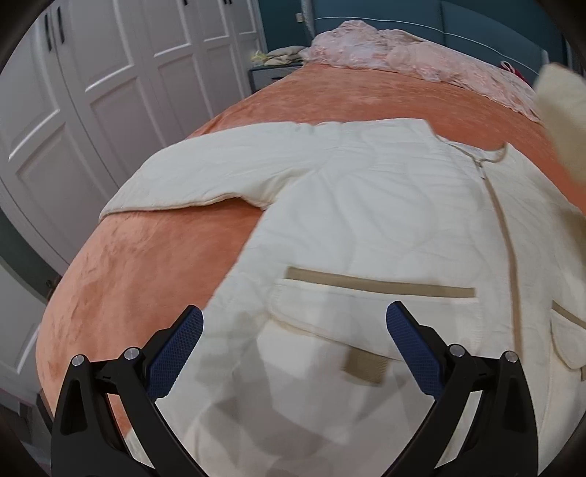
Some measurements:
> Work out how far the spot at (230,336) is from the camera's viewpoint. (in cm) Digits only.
14.0
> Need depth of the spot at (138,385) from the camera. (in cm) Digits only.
4.6
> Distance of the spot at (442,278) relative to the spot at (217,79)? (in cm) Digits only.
151.3
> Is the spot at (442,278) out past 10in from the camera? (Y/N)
N.
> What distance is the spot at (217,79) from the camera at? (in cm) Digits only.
109.5
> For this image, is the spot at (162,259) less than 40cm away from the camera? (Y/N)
Y.
